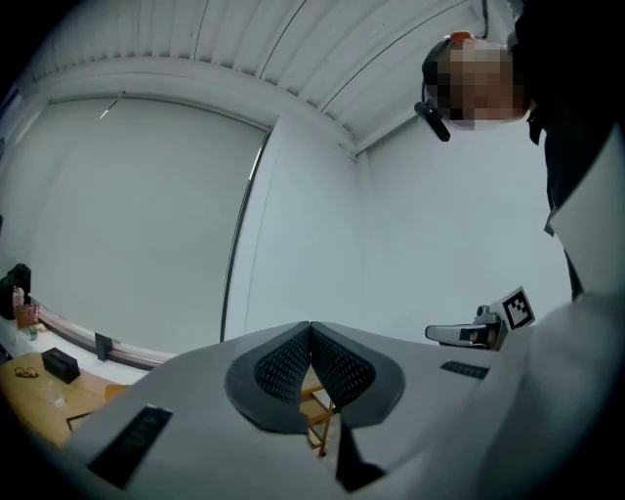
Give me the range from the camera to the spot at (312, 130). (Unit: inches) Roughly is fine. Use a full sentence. Along the camera's viewing axis, the spot at (312, 130) is 48in out.
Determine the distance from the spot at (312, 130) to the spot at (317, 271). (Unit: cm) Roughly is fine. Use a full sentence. distance from the spot at (312, 130) to the spot at (317, 271) is roughly 136cm
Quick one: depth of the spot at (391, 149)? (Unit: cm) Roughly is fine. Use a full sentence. The spot at (391, 149) has a depth from the camera of 122cm.
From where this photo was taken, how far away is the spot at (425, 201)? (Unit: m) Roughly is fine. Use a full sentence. The z-distance from the camera to the spot at (425, 201) is 0.92m.
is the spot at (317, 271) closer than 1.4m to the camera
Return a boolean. True
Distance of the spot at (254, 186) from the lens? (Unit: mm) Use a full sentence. The estimated depth of the spot at (254, 186) from the camera is 851mm.
